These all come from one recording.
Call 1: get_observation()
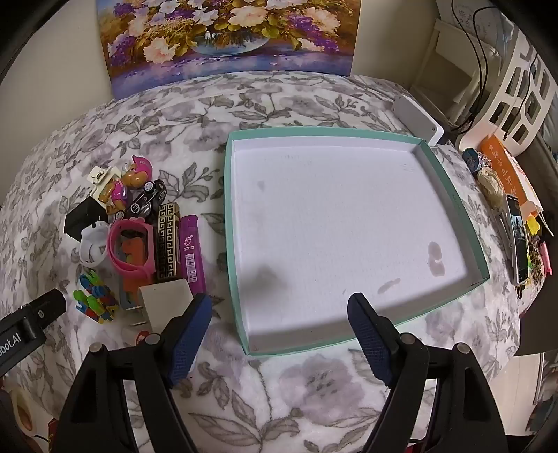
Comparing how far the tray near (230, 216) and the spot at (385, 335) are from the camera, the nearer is the spot at (385, 335).
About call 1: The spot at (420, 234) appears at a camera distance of 0.212 m.
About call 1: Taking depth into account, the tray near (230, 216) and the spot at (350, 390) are 0.189 m apart.
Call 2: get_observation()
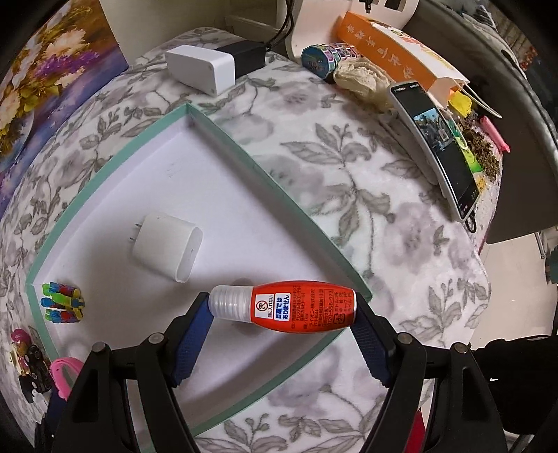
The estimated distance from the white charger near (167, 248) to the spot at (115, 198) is 0.105 m.
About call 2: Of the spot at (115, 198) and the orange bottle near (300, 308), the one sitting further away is the spot at (115, 198).
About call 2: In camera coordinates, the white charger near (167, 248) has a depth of 0.131 m.
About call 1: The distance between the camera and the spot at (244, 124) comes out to 0.267 m.
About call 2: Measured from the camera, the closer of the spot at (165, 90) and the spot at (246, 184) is the spot at (246, 184).
